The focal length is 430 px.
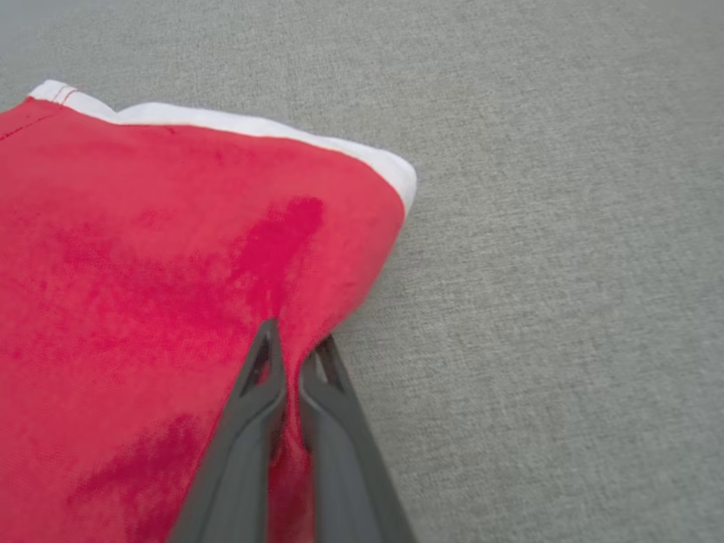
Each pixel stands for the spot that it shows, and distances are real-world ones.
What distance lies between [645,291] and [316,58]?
0.171m

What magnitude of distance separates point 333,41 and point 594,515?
0.731 feet

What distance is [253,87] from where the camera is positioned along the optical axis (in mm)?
205

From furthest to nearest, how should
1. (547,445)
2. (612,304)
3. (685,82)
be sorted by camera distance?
(685,82) → (612,304) → (547,445)

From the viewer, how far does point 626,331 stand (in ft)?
0.488

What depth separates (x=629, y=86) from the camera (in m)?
0.204

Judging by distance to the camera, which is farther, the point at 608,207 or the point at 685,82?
the point at 685,82

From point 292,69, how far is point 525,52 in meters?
0.108

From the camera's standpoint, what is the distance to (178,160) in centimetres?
14.6

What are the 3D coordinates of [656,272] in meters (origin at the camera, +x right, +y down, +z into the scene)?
(0.097, 0.001, 0.160)

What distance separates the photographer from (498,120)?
7.54 inches

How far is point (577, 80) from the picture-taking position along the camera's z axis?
0.672 ft

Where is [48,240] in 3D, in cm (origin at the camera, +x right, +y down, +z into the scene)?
(-10.3, -1.1, 12.7)

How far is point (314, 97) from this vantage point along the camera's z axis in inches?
7.85

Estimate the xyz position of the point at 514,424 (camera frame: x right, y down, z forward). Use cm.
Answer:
(4.4, 4.5, 13.2)

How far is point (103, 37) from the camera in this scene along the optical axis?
240 millimetres

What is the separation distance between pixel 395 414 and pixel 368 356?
19 mm

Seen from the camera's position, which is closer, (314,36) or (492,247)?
(492,247)

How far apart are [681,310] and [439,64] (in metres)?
0.139

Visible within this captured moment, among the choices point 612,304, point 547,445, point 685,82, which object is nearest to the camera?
point 547,445

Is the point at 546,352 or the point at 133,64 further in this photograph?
the point at 133,64

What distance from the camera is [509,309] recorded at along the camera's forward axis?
0.489ft

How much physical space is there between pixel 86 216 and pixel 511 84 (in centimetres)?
18.2
